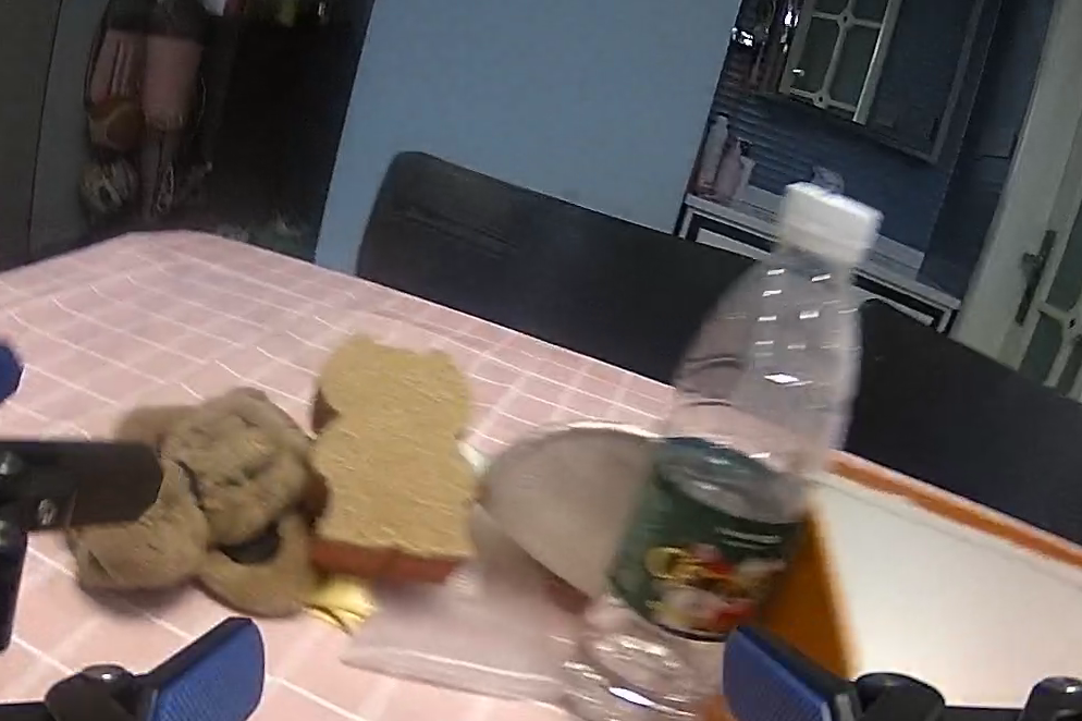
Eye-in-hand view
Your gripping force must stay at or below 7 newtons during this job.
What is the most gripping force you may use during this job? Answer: I may use at most 7 newtons of gripping force.
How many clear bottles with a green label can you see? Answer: One
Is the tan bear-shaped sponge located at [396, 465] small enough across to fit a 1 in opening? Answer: No
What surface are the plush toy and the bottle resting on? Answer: A table with a pink cloth
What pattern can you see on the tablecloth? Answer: It has a grid of thin white lines on a pink background.
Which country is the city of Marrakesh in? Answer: Marrakesh is in Morocco.
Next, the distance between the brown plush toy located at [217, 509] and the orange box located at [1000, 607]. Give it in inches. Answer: 14.8
